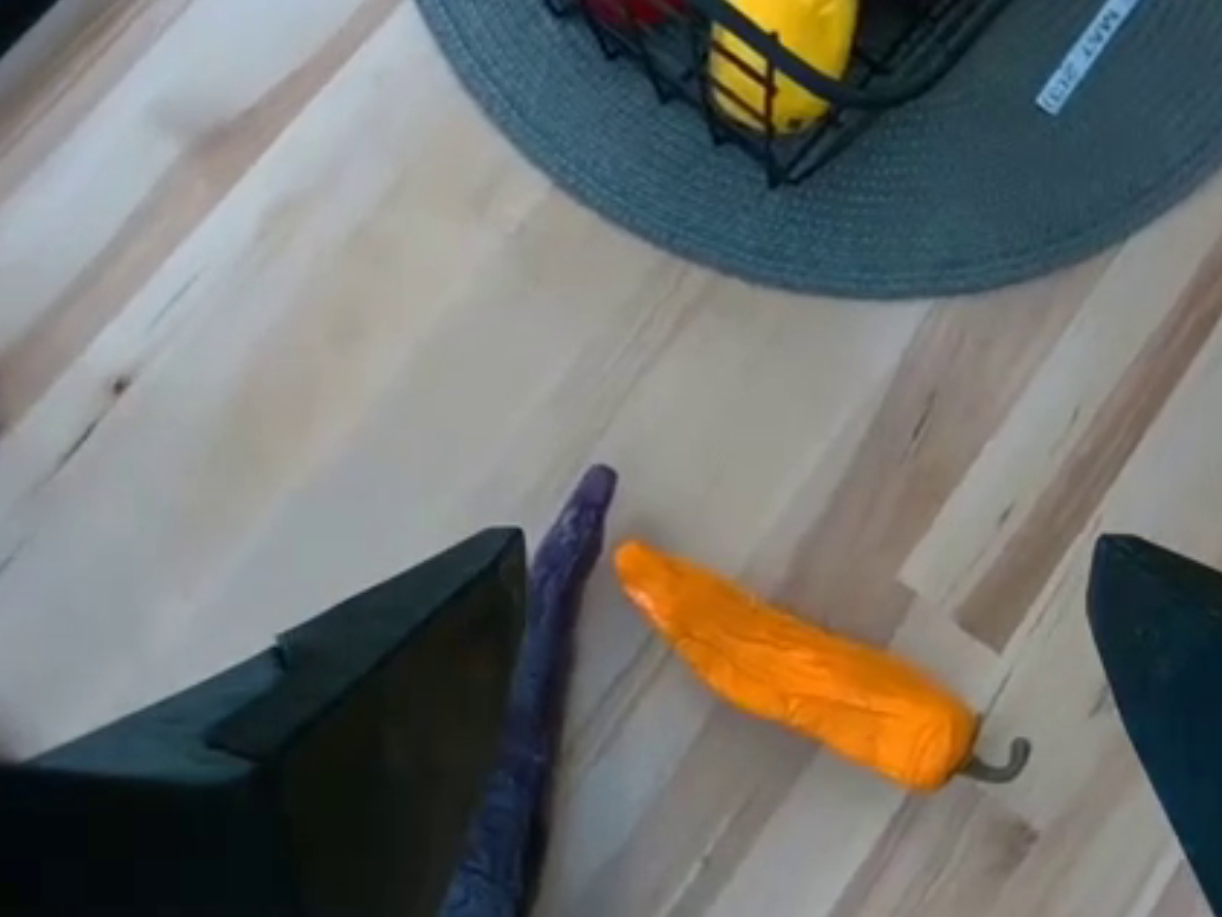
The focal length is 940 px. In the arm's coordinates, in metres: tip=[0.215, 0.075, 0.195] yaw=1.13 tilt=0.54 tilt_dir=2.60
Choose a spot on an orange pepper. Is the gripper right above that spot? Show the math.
Orange pepper: at (796, 665)
Where the gripper would land: (741, 589)
Error right in the image ≈ 0.016 m
Error up in the image ≈ -0.024 m
Image right, in the arm's axes = (cos(yaw), sin(yaw)) = (cos(1.13), sin(1.13)) = (0.427, 0.904)
Image up, in the arm's axes = (-sin(yaw), cos(yaw)) = (-0.904, 0.427)
Move = error right * image right + error up * image up = 0.016 * (0.427, 0.904) + (-0.024) * (-0.904, 0.427) = (0.029, 0.004) m
Target = tip + move = (0.215, 0.075) + (0.029, 0.004) = (0.244, 0.079) m
Distance to move = sqrt(0.029^2 + 0.004^2) = 0.029 m
Lined up (within 0.02 m)? 0.029 >= 0.02, so no
